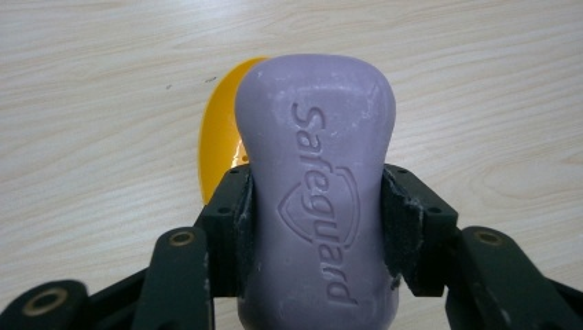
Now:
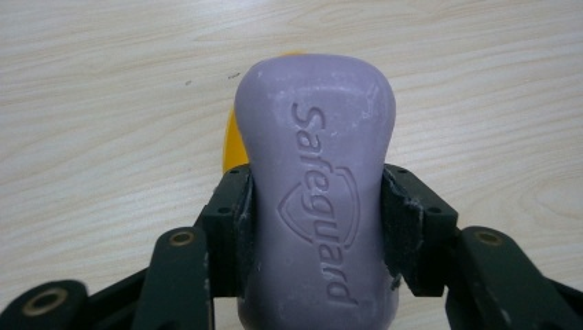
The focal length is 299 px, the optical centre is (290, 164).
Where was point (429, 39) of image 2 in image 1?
[389, 42]
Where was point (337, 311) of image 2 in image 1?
moved
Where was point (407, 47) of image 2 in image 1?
[369, 50]
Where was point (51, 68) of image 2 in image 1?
[38, 76]
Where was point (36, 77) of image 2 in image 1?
[24, 85]
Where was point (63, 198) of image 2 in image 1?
[53, 196]
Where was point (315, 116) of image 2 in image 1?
moved
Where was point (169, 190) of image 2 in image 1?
[153, 185]
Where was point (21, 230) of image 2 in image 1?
[14, 226]
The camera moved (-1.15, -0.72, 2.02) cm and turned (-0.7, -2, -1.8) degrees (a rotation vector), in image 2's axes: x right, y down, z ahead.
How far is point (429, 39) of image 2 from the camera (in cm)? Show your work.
Same point in image 1: (389, 42)
Lens distortion: small
Corrected for the turn = (389, 42) rotated by (0.7, 2, 1.8) degrees = (405, 40)
Parallax in x = 405 - 429 = -24 px
Pixels from centre = 405 - 290 = 115 px
Depth = (focal length * move right - pixels from centre * move ahead) / parallax = (299 * (-1.15) - 115 * 2.02) / (-24) = (-343.85 - 232.3) / (-24) = -576.15 / (-24) = 24.0 cm
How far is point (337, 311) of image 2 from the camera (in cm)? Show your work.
Same point in image 1: it moved, so can't triangulate
Estimated depth ~ 8.0 cm
